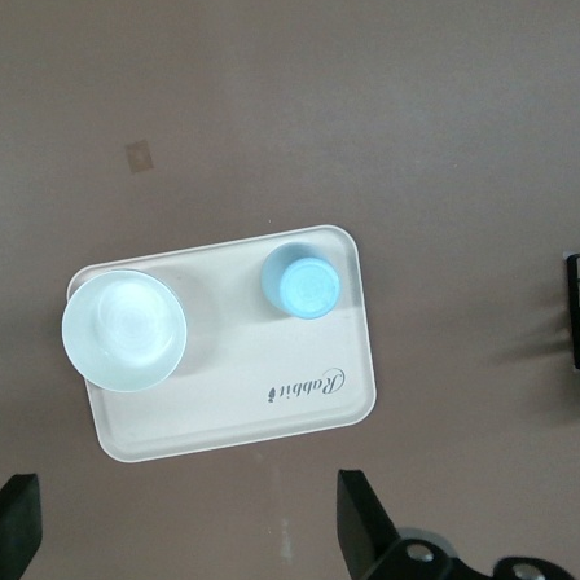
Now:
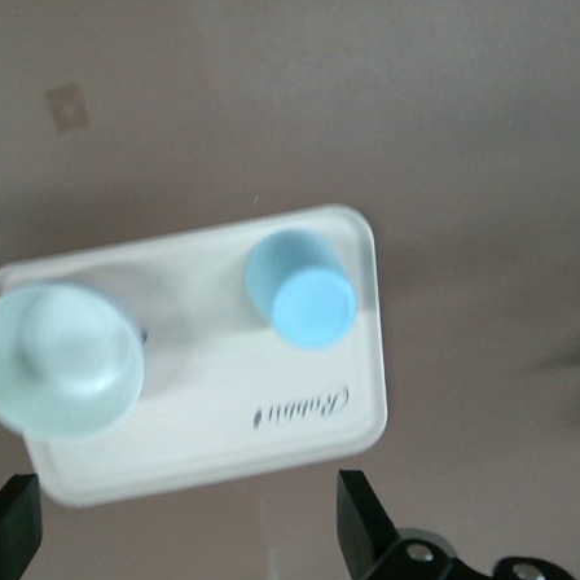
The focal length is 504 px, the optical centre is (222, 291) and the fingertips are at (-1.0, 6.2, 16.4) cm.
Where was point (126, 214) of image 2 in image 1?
[176, 230]
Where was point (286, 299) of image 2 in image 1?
[289, 278]
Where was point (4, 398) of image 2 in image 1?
[80, 360]
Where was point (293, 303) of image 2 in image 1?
[294, 279]
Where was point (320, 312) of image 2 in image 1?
[313, 287]
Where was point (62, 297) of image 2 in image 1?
[128, 286]
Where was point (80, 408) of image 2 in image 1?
[135, 371]
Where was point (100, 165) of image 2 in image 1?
[159, 195]
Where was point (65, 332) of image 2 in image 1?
[128, 314]
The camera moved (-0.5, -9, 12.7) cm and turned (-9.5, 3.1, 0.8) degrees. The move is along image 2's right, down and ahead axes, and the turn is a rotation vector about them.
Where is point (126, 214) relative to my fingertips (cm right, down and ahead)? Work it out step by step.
In image 1: (176, 230)
Lens distortion: small
Without the rotation = (176, 230) rotated by (9.5, -3.1, -0.8) degrees = (145, 143)
Disparity in y = 143 - 214 = -71 px
Pixels from centre = 143 - 291 = -148 px
Depth = (focal length × move down - pixels from centre × move ahead) / disparity = (504 × (-9) - (-148) × 12.7) / (-71) = (-4536 - (-1879.6)) / (-71) = -2656.4 / (-71) = 37.4 cm
Right of the camera = (x - centre x) × depth / focal length = (126 - 222) × 37.4 / 504 = -7.1 cm
Down from the camera = (y - centre y) × depth / focal length = (214 - 291) × 37.4 / 504 = -5.7 cm
Offset = (right, down, depth) - fingertips = (-7.1, -5.7, 37.4) - (-1.0, 6.2, 16.4) = (-6.1, -11.9, 21.0) cm
Is that point where the fingertips would close? no
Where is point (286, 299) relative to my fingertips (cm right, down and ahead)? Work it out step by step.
In image 1: (289, 278)
Lens distortion: small
Without the rotation = (289, 278) rotated by (9.5, -3.1, -0.8) degrees = (262, 193)
Disparity in y = 193 - 299 = -106 px
Pixels from centre = 193 - 291 = -98 px
Depth = (focal length × move down - pixels from centre × move ahead) / disparity = (504 × (-9) - (-98) × 12.7) / (-106) = (-4536 - (-1244.6)) / (-106) = -3291.4 / (-106) = 31.1 cm
Right of the camera = (x - centre x) × depth / focal length = (286 - 222) × 31.1 / 504 = 3.9 cm
Down from the camera = (y - centre y) × depth / focal length = (299 - 291) × 31.1 / 504 = 0.5 cm
Offset = (right, down, depth) - fingertips = (3.9, 0.5, 31.1) - (-1.0, 6.2, 16.4) = (4.9, -5.7, 14.7) cm
Is that point where the fingertips would close? no
